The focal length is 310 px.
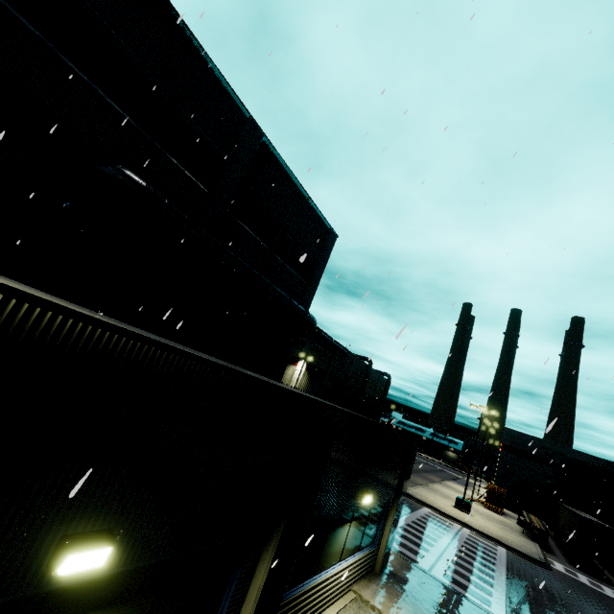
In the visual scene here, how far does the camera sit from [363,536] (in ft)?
32.9

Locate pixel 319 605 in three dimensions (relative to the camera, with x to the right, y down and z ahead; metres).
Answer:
(0.33, 7.71, 7.92)

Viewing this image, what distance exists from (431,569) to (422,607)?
4.87 meters

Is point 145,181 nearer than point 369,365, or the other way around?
point 145,181

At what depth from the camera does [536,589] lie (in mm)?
16781

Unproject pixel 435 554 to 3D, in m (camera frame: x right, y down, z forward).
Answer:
(6.71, 12.95, 16.09)

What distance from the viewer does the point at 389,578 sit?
436 inches

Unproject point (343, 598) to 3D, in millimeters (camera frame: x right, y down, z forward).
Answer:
(1092, 8610, 9078)

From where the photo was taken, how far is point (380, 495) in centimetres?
1051

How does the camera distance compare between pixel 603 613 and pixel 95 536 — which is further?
pixel 603 613

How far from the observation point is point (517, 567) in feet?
63.6

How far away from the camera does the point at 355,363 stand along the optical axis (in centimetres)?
6222

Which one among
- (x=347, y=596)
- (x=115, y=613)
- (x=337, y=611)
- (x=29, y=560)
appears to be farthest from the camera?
(x=347, y=596)

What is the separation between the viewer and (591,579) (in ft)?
77.5

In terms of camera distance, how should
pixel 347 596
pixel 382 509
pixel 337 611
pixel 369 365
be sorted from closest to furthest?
1. pixel 337 611
2. pixel 347 596
3. pixel 382 509
4. pixel 369 365

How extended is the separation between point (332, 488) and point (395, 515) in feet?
20.2

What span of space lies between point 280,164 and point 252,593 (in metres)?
15.8

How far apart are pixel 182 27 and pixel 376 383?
71194mm

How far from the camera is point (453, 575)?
14.3 metres

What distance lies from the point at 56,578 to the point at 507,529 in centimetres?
3892

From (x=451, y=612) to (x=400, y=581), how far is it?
1.72 meters

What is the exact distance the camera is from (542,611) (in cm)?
1418

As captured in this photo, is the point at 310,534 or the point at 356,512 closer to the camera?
the point at 310,534
